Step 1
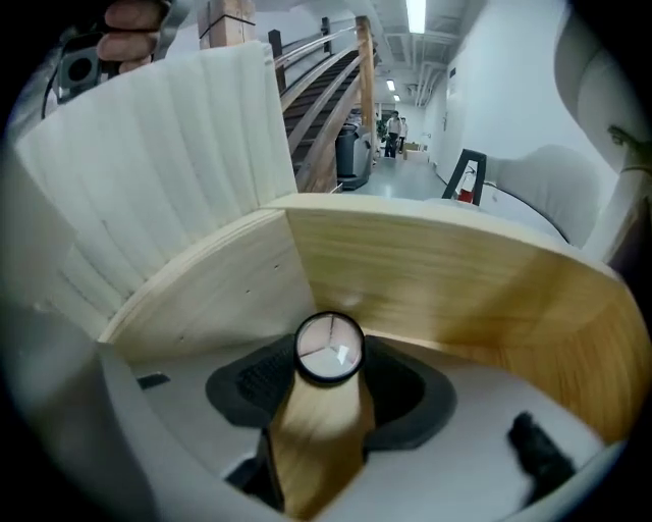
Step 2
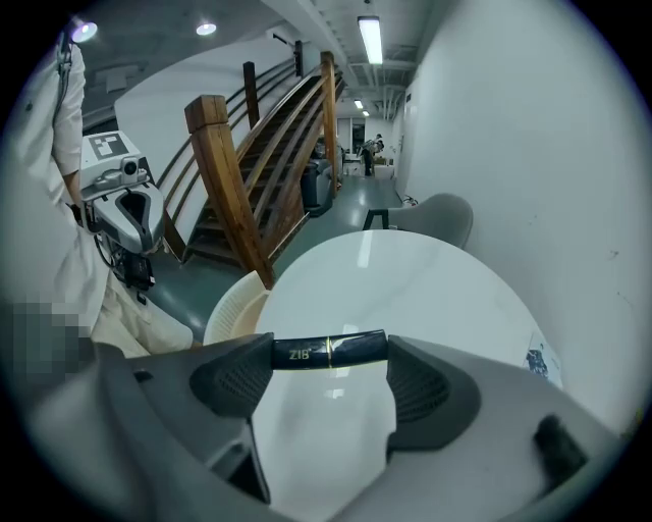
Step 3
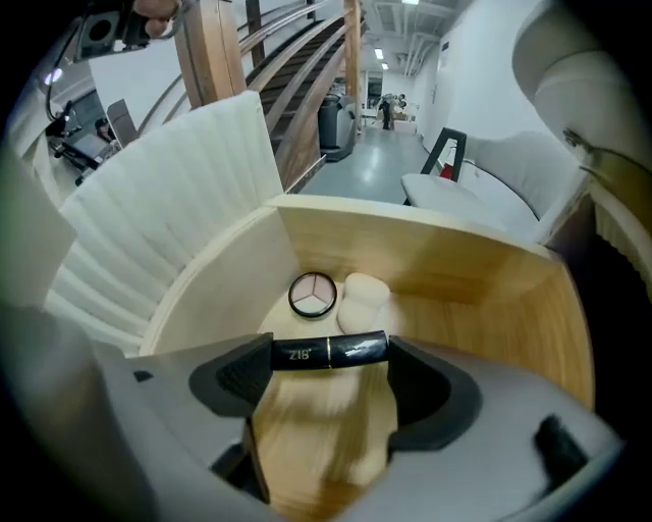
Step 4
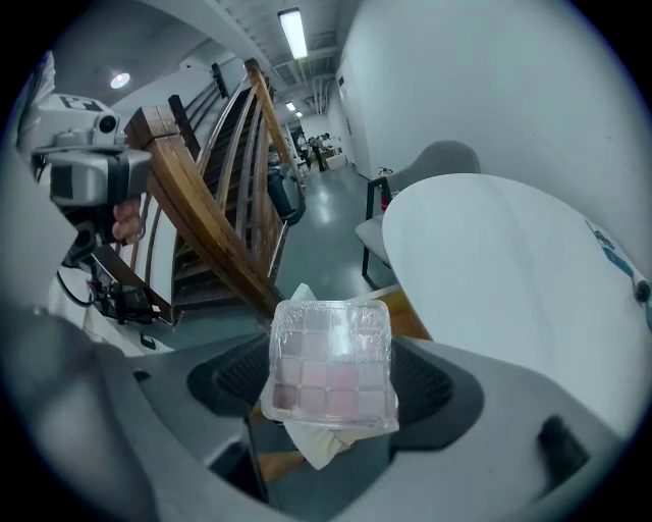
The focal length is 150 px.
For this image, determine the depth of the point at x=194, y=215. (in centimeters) about 47.3 centimetres
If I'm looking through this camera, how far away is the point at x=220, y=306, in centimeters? about 118.9 centimetres
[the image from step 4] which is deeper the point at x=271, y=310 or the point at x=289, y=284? the point at x=289, y=284
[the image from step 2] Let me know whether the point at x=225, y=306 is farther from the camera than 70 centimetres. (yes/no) no
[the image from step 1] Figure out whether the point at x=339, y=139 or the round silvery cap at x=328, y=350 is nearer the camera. the round silvery cap at x=328, y=350
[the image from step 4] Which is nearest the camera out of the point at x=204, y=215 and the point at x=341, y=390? the point at x=341, y=390
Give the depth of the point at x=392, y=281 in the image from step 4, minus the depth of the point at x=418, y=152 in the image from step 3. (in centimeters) -95.4 centimetres
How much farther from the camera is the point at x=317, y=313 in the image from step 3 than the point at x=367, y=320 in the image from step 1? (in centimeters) 3.7 centimetres
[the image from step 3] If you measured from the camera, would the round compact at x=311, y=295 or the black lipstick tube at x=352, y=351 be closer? the black lipstick tube
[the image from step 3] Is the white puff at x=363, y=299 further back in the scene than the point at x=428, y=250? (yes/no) yes
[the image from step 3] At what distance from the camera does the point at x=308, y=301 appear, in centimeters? about 15.1 centimetres
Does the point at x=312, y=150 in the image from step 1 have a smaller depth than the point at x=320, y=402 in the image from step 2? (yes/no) no
